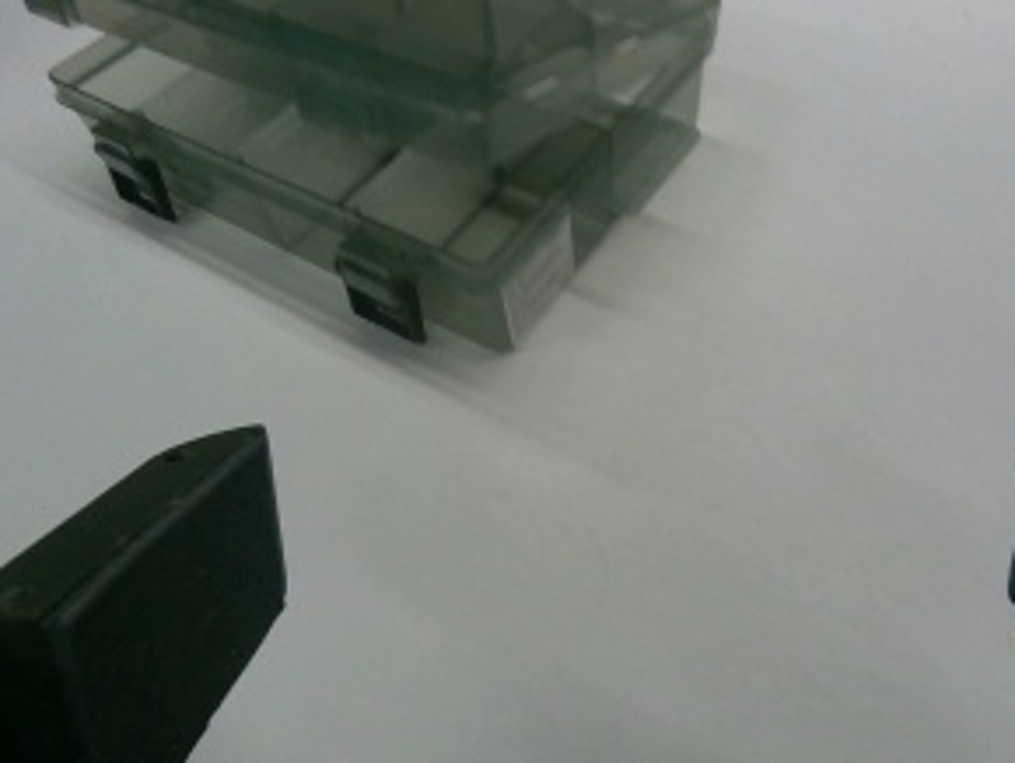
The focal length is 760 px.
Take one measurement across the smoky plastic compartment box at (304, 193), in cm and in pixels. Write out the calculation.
Physical size: about 19.2 cm
Endpoints: (122, 190), (643, 200)
Apparent size = sqrt((643 - 122)^2 + (200 - 190)^2) = 521 px
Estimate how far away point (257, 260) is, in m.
0.265
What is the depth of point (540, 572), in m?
0.196
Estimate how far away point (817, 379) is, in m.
0.222
